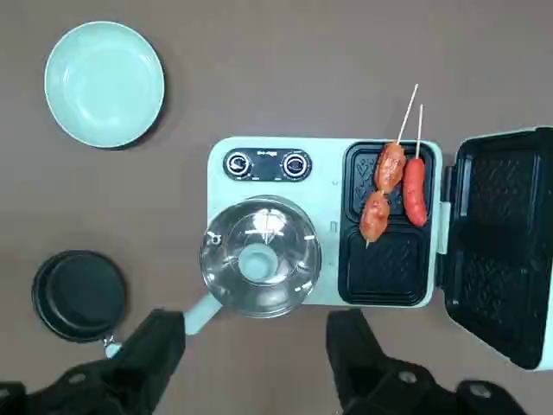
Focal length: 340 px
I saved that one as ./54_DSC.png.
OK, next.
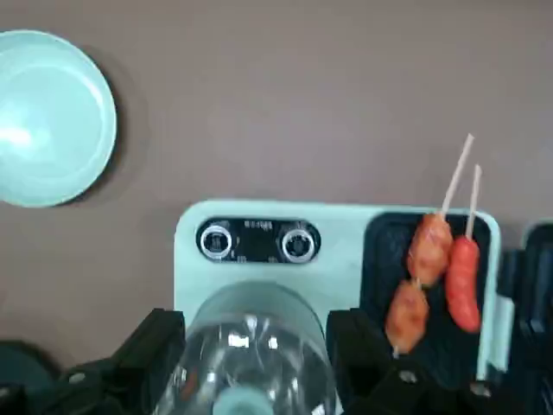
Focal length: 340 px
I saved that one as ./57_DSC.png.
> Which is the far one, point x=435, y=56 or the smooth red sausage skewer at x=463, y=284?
point x=435, y=56
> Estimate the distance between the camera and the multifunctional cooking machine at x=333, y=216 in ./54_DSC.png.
51.0cm
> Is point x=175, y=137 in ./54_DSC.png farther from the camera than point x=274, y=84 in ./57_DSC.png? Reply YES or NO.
YES
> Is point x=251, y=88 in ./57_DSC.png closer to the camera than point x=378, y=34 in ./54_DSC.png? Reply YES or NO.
YES
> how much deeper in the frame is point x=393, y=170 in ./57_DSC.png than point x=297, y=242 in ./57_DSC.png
6.7cm
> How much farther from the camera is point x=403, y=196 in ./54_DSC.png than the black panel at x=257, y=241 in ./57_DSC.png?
13.5cm
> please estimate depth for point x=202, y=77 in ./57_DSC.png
39.9cm
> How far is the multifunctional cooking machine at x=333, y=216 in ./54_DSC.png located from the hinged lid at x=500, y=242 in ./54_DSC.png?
21.7cm
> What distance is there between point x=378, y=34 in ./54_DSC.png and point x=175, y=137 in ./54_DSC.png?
37.0cm
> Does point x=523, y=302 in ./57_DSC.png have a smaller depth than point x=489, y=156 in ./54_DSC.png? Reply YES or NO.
YES
